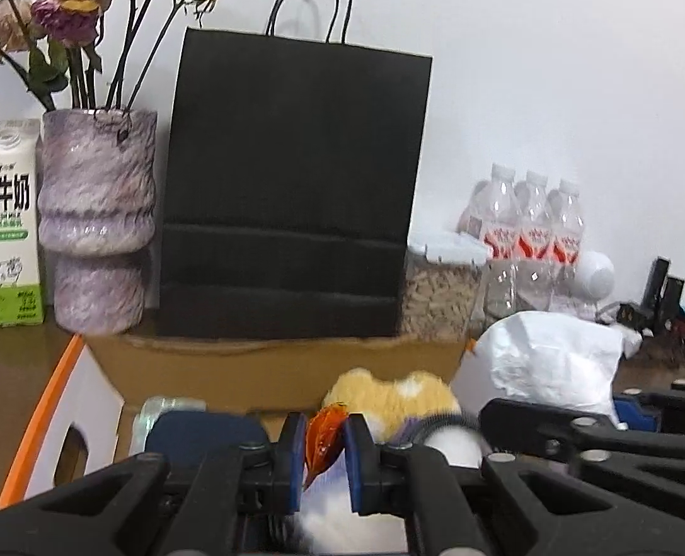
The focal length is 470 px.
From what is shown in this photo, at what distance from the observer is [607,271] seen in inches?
24.94

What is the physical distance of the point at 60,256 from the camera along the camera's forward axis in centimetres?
43.9

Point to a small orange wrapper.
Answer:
(324, 441)

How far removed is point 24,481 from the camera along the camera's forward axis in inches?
6.74

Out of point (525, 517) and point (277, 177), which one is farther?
point (277, 177)

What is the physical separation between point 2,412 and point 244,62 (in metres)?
0.390

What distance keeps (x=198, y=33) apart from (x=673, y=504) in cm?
48.5

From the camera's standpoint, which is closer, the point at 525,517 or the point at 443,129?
the point at 525,517

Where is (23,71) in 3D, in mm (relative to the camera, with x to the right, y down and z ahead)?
(-304, -206, 345)

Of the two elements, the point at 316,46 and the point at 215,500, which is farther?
the point at 316,46

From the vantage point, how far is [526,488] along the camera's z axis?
0.077m

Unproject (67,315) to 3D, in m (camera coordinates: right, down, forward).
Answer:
(-0.301, 0.037, 0.451)

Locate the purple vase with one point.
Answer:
[98, 220]

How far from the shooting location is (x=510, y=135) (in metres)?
0.607

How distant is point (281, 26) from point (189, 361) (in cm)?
40.4

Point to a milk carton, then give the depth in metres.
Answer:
[8,227], 0.416 metres

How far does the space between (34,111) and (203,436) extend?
18.96 inches

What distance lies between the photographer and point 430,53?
1.806 feet

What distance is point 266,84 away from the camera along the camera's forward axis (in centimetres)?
43.0

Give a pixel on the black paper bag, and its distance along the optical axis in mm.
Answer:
[293,189], 465 mm

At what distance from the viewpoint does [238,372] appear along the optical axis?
14.03 inches
